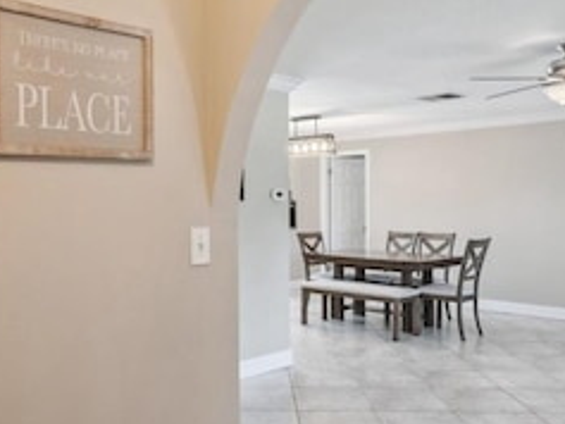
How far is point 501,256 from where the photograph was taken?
7502mm

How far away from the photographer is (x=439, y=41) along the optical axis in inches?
160

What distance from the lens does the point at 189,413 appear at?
6.43 feet

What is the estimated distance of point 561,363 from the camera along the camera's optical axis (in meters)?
5.26

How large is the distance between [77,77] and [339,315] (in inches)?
214

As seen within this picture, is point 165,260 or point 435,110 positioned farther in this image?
point 435,110

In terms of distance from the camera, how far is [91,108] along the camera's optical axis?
65.5 inches

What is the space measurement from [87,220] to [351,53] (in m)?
3.02

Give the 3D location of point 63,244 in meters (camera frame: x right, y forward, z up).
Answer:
(-0.63, 1.62, -0.09)

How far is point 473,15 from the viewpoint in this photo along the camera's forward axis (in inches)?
138

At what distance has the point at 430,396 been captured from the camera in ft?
14.0

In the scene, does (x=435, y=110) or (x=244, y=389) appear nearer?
(x=244, y=389)

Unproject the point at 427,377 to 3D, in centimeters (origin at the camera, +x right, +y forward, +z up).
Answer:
(108, 470, -127)

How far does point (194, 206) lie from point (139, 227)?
0.22 m

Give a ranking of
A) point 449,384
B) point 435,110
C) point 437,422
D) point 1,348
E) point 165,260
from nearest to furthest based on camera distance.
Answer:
point 1,348 < point 165,260 < point 437,422 < point 449,384 < point 435,110

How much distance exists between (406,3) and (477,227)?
16.2ft

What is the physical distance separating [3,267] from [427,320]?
557cm

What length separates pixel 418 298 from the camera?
6.03 metres

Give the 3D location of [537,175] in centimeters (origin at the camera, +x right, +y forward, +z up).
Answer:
(292, 720, 44)

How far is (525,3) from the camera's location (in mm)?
3349

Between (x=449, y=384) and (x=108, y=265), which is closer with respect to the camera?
(x=108, y=265)

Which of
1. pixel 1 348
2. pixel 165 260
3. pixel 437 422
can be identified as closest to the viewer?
pixel 1 348

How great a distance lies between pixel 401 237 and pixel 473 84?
93.9 inches
